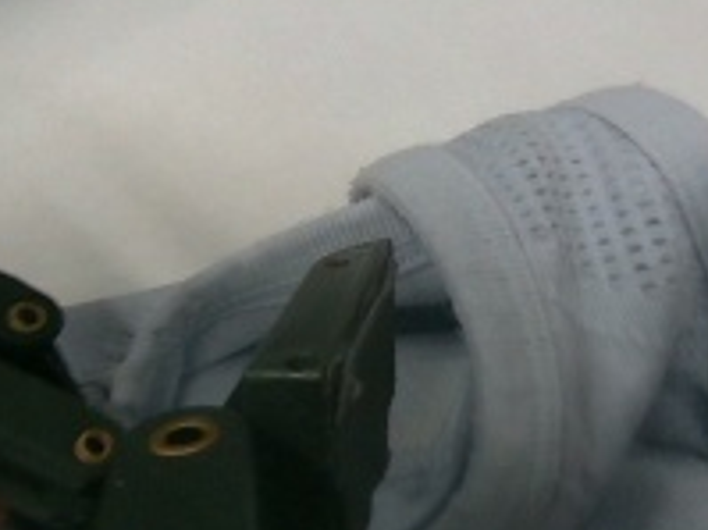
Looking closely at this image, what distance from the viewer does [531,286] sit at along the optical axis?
0.126 m

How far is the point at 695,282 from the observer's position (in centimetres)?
12.7

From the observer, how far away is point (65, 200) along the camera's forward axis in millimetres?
241

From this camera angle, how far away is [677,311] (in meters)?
0.125

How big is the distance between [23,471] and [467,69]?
0.199 metres

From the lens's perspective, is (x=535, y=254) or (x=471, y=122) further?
(x=471, y=122)

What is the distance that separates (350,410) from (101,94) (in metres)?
0.213

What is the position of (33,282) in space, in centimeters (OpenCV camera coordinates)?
(-8.5, 0.5, 22.6)

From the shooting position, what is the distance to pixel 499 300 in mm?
119

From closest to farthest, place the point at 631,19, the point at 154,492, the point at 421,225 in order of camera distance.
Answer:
the point at 154,492, the point at 421,225, the point at 631,19

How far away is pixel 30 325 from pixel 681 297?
104mm

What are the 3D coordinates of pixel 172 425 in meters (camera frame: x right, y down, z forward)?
(-0.016, 0.014, 0.072)

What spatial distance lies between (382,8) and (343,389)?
0.750 ft

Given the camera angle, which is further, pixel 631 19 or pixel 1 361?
pixel 631 19

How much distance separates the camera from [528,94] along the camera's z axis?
252 mm

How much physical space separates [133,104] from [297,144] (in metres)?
0.056

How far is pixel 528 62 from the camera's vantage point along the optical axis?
260mm

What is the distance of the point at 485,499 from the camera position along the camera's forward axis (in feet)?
0.425

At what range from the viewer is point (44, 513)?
97 millimetres

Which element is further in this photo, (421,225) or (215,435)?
(421,225)

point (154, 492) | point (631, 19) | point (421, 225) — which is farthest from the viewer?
point (631, 19)

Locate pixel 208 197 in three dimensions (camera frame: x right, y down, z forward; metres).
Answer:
(-0.041, -0.020, 0.238)

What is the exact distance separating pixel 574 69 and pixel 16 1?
0.197m
